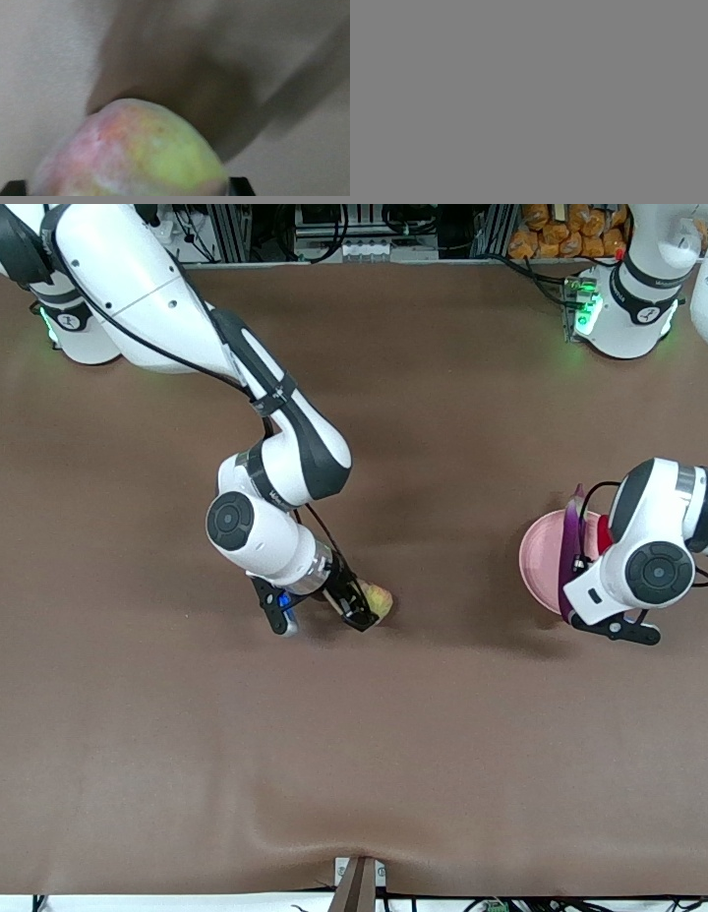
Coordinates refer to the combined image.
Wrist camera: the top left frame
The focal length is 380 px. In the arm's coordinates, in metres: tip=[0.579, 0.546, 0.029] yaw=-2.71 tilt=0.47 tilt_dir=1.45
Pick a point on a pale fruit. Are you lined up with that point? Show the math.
Pale fruit: pixel (130, 193)
Where the gripper would land: (143, 155)
Gap right in the image ≈ 0.010 m (as if seen from straight overhead; perspective puts the point's pixel left of the landing spot)
Gap up in the image ≈ 0.032 m (as if seen from straight overhead; perspective puts the point's pixel below the landing spot)
Image right, in the arm's axes = (cos(yaw), sin(yaw)) = (cos(-2.71), sin(-2.71)) = (-0.908, -0.418)
Image up, in the arm's axes = (-sin(yaw), cos(yaw)) = (0.418, -0.908)
Move = gap right * image right + gap up * image up = 0.010 * (-0.908, -0.418) + 0.032 * (0.418, -0.908) = (0.004, -0.033) m
Goal = tip + move = (0.579, 0.546) + (0.004, -0.033) = (0.583, 0.513) m
Distance to move = sqrt(0.004^2 + (-0.033)^2) = 0.033 m
Lined up (within 0.02 m)? 0.033 >= 0.02, so no
